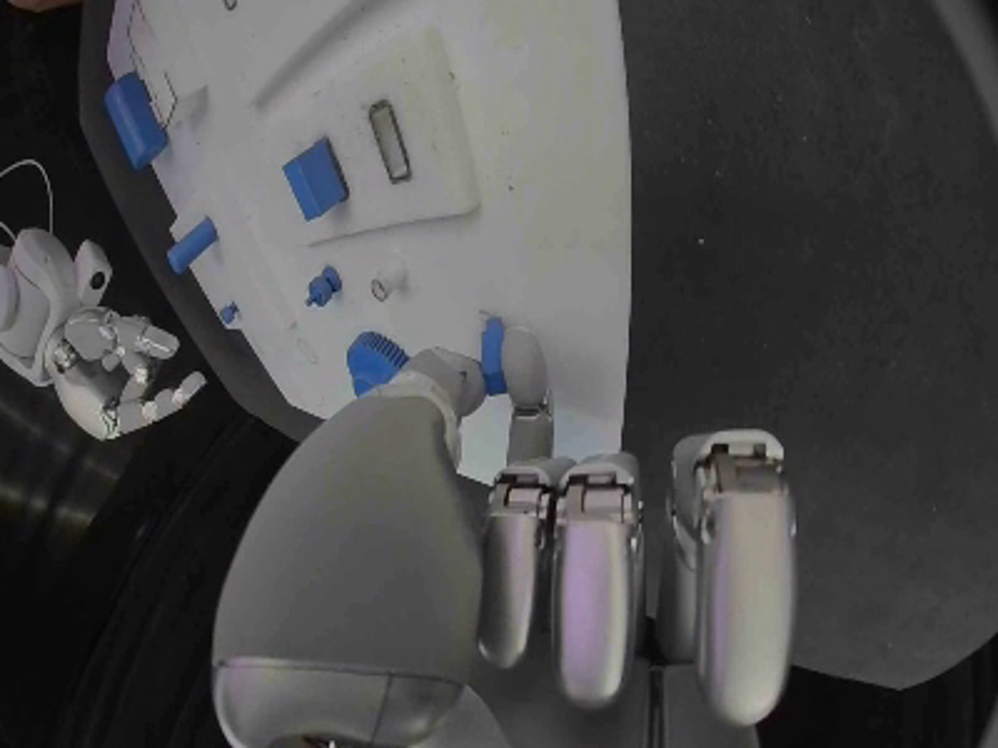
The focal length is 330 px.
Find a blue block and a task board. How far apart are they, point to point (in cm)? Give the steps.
Blue block: at (315, 175), depth ≈ 10.7 cm
Task board: at (442, 143), depth ≈ 9.2 cm
Difference in the image plane ≈ 5.1 cm
Depth difference = 10.7 - 9.2 = 1.5 cm
Distance = √(difference in the image plane² + depth difference²) = √(5.1² + 1.5²) = 5.3 cm
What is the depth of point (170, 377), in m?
0.80
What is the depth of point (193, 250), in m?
0.17
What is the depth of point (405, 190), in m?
0.11
